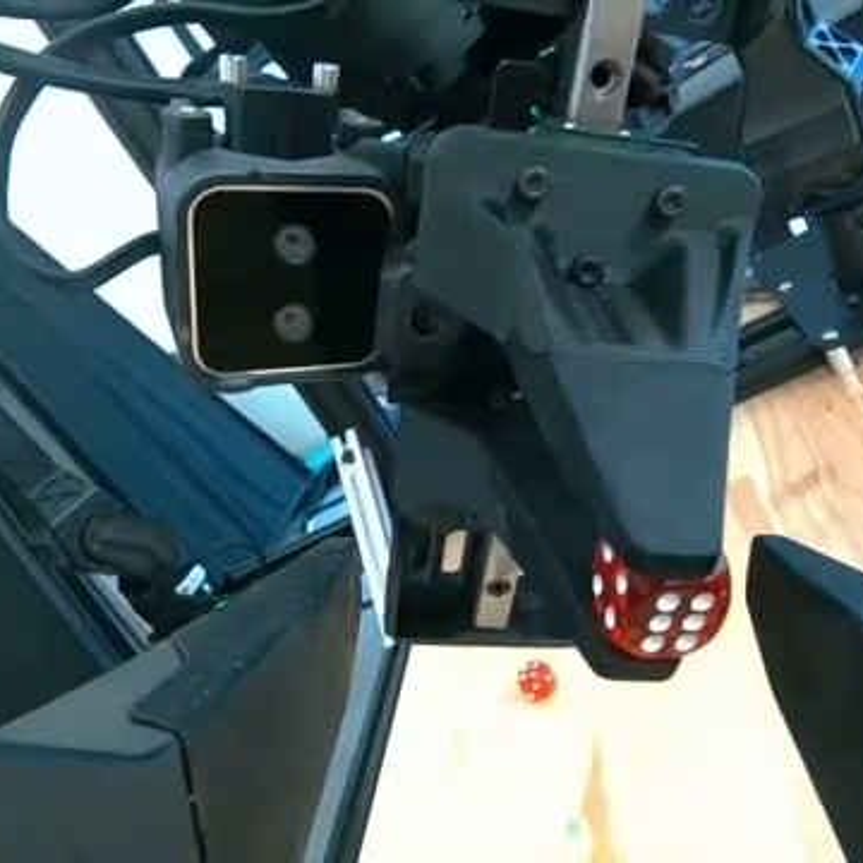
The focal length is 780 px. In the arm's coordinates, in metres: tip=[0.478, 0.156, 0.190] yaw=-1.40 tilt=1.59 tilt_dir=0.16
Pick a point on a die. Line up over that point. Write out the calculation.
Die: at (655, 607)
Spot straight below the gripper: (585, 588)
Gap right in the image ~ 0.008 m
Gap up in the image ~ -0.012 m
Image right, in the arm's axes = (cos(yaw), sin(yaw)) = (cos(-1.40), sin(-1.40)) = (0.170, -0.985)
Image up, in the arm's axes = (-sin(yaw), cos(yaw)) = (0.985, 0.170)
Move = gap right * image right + gap up * image up = 0.008 * (0.170, -0.985) + (-0.012) * (0.985, 0.170) = (-0.010, -0.010) m
Target = tip + move = (0.478, 0.156) + (-0.010, -0.010) = (0.468, 0.146) m
Distance to move = sqrt((-0.010)**2 + (-0.010)**2) = 0.014 m
Lined up already (within 0.02 m)? 0.014 < 0.02, so yes
